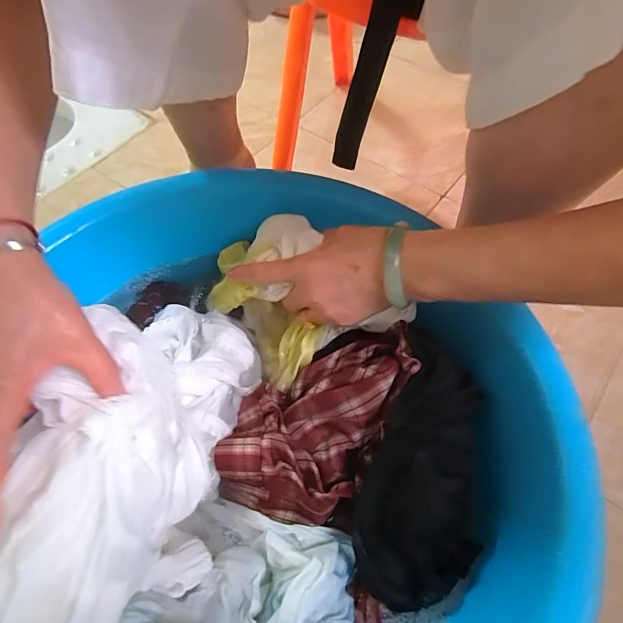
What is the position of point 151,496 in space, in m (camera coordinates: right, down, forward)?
(-0.100, 0.115, 0.234)

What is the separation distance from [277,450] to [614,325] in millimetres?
478

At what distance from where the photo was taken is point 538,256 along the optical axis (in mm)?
261

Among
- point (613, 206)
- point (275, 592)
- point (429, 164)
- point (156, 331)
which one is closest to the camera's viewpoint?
point (613, 206)

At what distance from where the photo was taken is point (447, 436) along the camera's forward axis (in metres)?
0.32

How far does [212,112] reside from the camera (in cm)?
40.1

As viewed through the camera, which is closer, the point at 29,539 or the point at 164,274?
the point at 29,539

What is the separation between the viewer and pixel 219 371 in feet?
1.21

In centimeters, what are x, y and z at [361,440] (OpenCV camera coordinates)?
(4.0, 11.1, 34.6)

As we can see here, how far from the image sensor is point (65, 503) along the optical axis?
0.681 ft

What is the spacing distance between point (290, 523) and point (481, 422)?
0.578ft

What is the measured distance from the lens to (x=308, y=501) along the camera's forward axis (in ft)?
1.06

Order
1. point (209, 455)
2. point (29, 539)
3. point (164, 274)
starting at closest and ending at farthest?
point (29, 539) → point (209, 455) → point (164, 274)

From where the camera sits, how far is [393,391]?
34.6 cm

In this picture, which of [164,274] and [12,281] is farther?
[164,274]

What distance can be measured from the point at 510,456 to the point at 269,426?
19.2 cm

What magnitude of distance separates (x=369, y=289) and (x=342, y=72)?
0.63 meters

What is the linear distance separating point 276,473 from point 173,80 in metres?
0.32

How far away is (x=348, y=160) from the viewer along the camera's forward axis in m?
0.53

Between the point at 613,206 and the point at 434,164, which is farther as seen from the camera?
the point at 434,164

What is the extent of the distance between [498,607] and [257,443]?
7.87 inches

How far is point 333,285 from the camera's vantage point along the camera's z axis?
32.7cm

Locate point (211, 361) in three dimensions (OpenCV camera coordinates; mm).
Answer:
(-96, 48, 369)
